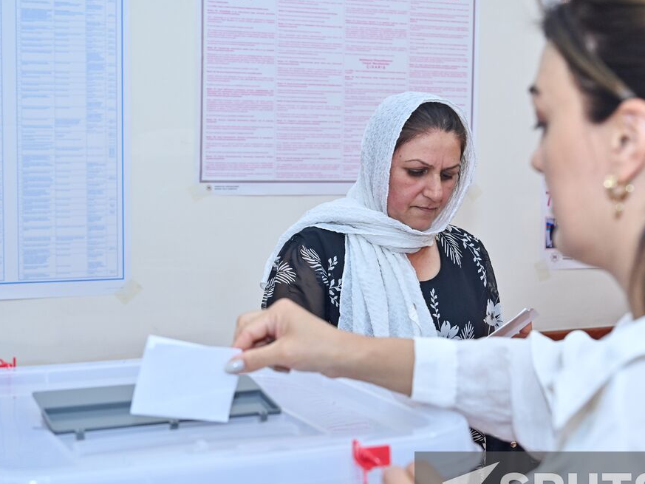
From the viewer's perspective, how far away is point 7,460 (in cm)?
90

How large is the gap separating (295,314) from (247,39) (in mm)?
1084

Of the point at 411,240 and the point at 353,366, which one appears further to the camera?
the point at 411,240

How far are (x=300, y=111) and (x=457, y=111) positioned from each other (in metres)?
0.36

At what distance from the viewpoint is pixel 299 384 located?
122 centimetres

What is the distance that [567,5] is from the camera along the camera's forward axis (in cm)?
86

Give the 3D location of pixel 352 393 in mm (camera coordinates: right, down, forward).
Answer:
(37, 188, 1177)

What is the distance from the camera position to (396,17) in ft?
7.19

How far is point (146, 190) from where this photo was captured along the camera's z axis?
2014 mm

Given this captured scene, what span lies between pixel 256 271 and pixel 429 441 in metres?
1.15

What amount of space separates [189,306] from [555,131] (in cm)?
133

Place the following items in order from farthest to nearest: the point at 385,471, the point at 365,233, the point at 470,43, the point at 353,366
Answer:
the point at 470,43 → the point at 365,233 → the point at 353,366 → the point at 385,471

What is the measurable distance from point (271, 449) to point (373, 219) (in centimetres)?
103

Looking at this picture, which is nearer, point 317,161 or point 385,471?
point 385,471

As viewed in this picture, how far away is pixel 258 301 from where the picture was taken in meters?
2.13

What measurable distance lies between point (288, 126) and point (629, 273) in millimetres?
1380

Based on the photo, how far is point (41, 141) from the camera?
1933 mm

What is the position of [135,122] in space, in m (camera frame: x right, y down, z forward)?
(-0.39, -0.25, 1.99)

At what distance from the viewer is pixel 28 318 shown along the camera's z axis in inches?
76.9

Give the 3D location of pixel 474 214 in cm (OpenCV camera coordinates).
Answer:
(37, -7, 231)

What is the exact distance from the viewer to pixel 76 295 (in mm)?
1985

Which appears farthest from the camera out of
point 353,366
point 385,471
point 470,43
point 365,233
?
point 470,43

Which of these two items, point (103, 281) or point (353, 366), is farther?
point (103, 281)
